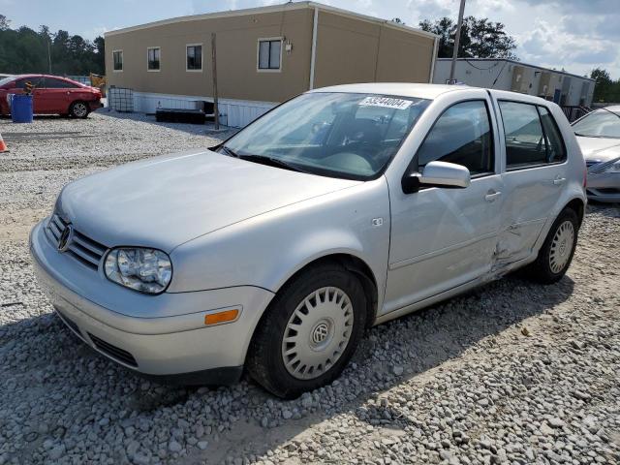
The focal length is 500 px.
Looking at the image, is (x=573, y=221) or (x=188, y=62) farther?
(x=188, y=62)

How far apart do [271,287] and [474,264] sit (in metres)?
1.78

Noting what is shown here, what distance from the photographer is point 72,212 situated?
271cm

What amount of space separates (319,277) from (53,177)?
6967 mm

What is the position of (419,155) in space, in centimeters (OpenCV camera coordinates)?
(67, -47, 308)

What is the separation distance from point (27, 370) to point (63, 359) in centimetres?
19

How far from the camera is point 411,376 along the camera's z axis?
3037mm

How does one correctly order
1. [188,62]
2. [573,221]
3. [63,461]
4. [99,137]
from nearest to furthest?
[63,461] < [573,221] < [99,137] < [188,62]

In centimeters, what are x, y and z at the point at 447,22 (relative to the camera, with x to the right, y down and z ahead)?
(1750, -2678, 6438)

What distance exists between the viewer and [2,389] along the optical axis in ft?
8.71

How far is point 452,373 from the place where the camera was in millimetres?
3088

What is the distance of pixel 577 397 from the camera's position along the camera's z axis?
2.94 m

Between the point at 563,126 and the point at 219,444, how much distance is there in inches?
153

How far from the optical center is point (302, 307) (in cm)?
257

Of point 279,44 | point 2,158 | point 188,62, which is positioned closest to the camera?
point 2,158

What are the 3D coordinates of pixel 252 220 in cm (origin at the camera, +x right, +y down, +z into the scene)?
(-27, -6, 238)

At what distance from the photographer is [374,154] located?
3051mm

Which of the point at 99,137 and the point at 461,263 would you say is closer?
the point at 461,263

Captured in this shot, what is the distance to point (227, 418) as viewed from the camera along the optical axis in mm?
2543

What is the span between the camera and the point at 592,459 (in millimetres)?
2451

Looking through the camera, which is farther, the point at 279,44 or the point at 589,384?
the point at 279,44

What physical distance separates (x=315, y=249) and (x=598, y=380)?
81.2 inches

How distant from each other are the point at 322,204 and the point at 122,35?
28.5 m
